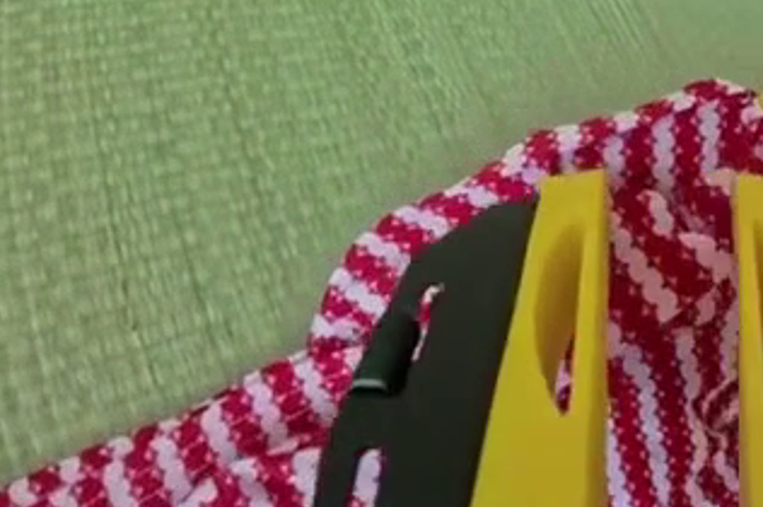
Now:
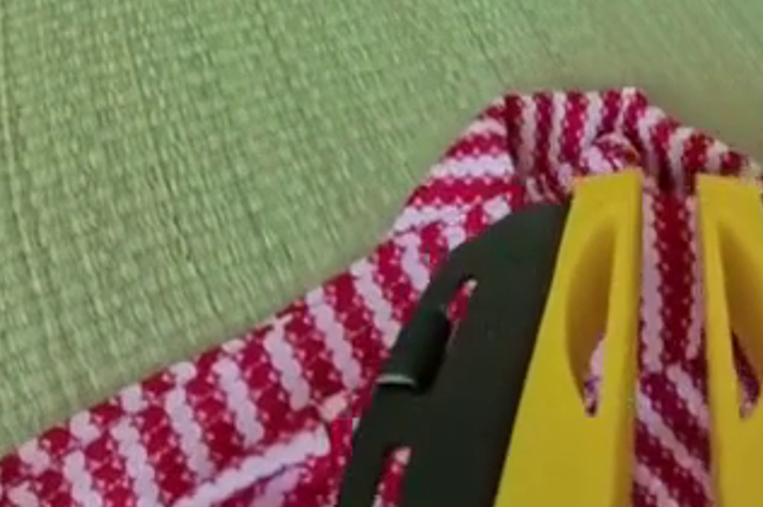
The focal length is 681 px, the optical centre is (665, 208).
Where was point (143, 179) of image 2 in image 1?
[94, 240]
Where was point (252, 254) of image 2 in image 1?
[195, 327]
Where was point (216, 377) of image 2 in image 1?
[153, 454]
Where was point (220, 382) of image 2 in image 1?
[158, 459]
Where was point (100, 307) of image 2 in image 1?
[44, 369]
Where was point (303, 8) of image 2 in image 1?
[265, 72]
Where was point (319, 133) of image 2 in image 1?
[271, 208]
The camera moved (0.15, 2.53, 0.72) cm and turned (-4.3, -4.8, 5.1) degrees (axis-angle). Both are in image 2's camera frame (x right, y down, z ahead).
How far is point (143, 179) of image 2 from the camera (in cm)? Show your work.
Match in image 1: (94, 240)
Lens distortion: too large to triangulate
Depth ≈ 21.8 cm
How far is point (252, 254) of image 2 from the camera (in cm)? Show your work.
Match in image 1: (195, 327)
Lens distortion: too large to triangulate
Depth ≈ 23.0 cm
